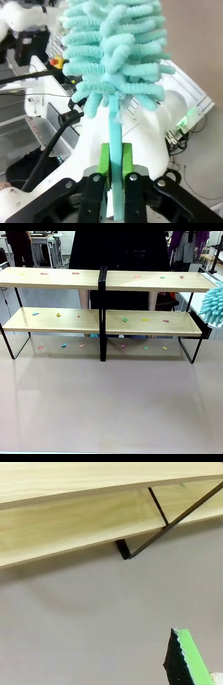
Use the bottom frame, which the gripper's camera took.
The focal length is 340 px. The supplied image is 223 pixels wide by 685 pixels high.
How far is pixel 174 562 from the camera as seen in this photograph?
0.823m

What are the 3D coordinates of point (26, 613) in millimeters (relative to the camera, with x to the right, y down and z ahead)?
(-158, 75, 615)

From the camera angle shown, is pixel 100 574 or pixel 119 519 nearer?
pixel 119 519

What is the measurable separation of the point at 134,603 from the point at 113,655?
5.00 inches

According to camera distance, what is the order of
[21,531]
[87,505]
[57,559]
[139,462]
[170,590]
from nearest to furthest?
[139,462], [21,531], [87,505], [57,559], [170,590]

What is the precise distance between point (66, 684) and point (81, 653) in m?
0.068

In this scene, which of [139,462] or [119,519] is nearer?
[139,462]

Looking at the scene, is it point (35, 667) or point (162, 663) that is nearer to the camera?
point (35, 667)

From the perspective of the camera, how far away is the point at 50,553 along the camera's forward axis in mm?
498

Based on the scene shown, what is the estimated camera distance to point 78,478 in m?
0.341

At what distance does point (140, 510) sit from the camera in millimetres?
611

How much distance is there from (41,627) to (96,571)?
0.562 feet

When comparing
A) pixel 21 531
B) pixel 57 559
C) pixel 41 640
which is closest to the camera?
pixel 21 531

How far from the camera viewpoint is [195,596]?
2.685ft

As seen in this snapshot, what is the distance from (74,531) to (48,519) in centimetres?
4.6

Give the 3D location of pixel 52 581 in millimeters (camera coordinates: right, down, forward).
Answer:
(-116, 16, 660)

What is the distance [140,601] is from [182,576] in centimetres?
14.8

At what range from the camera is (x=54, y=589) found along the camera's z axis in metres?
0.656

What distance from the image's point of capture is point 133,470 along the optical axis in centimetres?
38.2

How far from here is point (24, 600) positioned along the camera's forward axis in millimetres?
621

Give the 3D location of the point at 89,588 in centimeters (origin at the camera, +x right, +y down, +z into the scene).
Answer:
(-4.4, 3.2, 69.3)

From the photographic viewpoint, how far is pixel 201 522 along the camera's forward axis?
0.922 meters

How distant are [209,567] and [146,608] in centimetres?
24.6
